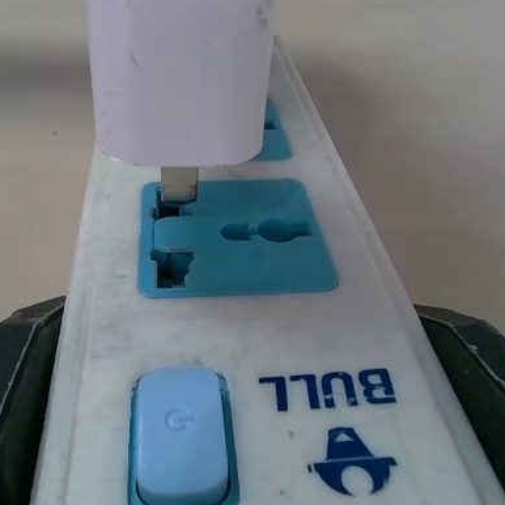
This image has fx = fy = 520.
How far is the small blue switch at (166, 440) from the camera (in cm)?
6.5
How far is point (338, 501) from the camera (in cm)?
6.2
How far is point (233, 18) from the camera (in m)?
0.064
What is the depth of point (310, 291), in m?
0.083
